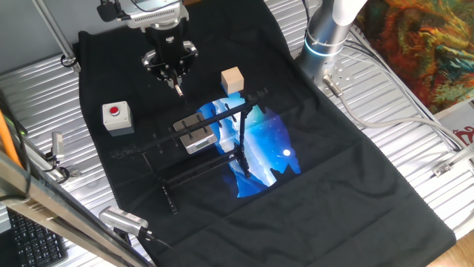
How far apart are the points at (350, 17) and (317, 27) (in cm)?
9.9
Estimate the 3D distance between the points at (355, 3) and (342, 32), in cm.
10.7
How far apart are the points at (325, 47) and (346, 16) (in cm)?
12.6
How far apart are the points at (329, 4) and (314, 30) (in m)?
0.12
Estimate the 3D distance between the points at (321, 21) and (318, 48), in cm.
9.7
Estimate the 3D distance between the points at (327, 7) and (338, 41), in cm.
13.0
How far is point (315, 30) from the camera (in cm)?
102.4
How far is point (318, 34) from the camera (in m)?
1.02
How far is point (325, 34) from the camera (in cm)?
101.0
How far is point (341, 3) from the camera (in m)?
0.89
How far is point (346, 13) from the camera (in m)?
0.93
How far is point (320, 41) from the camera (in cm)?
104.1
